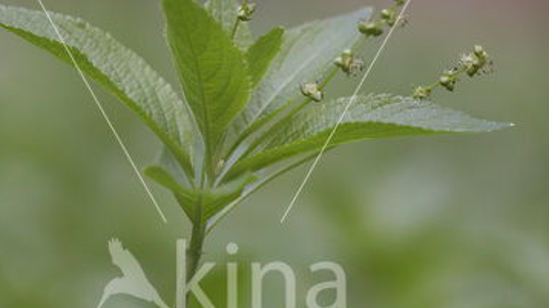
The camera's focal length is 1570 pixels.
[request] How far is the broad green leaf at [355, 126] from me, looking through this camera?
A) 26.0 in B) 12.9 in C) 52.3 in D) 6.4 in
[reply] B
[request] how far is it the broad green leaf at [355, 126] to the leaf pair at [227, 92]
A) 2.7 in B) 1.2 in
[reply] B
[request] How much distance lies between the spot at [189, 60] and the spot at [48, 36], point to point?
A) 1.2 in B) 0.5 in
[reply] A
